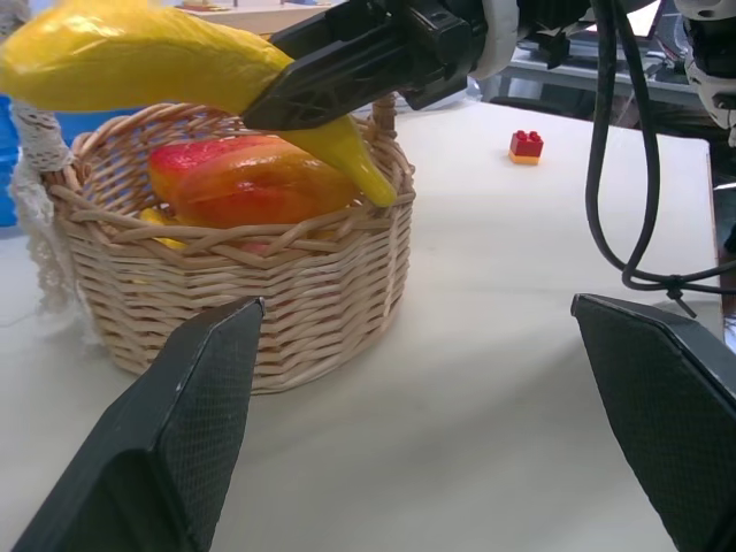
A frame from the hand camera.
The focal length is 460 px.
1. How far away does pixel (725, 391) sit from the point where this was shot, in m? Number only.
0.060
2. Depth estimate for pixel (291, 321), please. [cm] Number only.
21.3
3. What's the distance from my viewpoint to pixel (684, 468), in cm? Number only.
6.7
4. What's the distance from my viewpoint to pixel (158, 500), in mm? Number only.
59
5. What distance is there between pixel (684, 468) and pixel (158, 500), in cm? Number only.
7.5
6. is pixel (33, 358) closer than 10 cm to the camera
No.
